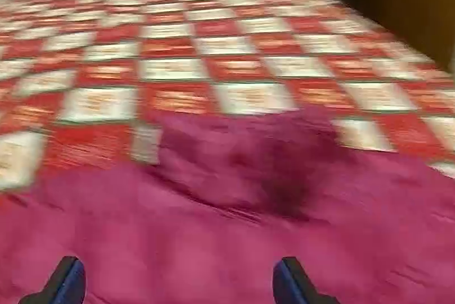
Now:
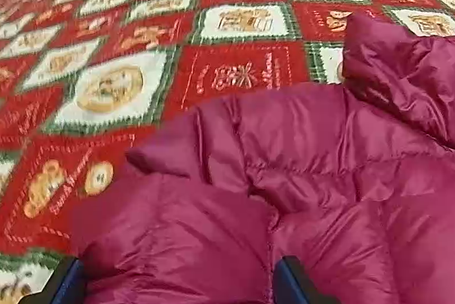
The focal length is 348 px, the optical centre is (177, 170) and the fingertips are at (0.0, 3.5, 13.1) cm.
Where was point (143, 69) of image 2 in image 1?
[23, 146]
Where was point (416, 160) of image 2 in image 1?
[174, 214]
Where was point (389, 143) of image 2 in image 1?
[160, 203]
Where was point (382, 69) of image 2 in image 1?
[166, 154]
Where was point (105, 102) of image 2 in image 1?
out of view
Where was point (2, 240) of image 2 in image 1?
out of view
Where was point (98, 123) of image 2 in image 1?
out of view
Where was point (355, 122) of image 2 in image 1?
[141, 190]
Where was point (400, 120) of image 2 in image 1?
[172, 187]
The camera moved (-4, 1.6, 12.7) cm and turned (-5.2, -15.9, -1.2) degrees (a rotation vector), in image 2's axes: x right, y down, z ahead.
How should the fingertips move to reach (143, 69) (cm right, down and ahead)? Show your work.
Match in image 1: (23, 146)
Lens distortion: large, but it has little effect on this depth
Without the rotation = (23, 146) rotated by (5.2, 15.9, 1.2) degrees = (128, 115)
Disparity in y = 115 - 69 = 46 px
Pixels from centre = 115 - 170 = -55 px
Depth = (focal length * move down - pixels from centre * move ahead) / disparity = (348 * 1.6 - (-55) * 12.7) / 46 = (556.8 - (-698.5)) / 46 = 1255.3 / 46 = 27.3 cm
Right of the camera ≈ -2.8 cm
Down from the camera ≈ -8.3 cm
From the fingertips = (right, down, depth) - fingertips = (-2.8, -8.3, 27.3) - (0.0, 3.5, 13.1) = (-2.8, -11.8, 14.2) cm
Is that point where the fingertips would close? no
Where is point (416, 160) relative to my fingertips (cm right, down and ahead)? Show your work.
Match in image 1: (174, 214)
Lens distortion: too large to triangulate
Depth ≈ 13.7 cm
Right of the camera ≈ 11.4 cm
Down from the camera ≈ -0.5 cm
From the fingertips = (right, down, depth) - fingertips = (11.4, -0.5, 13.7) - (0.0, 3.5, 13.1) = (11.4, -4.0, 0.6) cm
Is that point where the fingertips would close? no
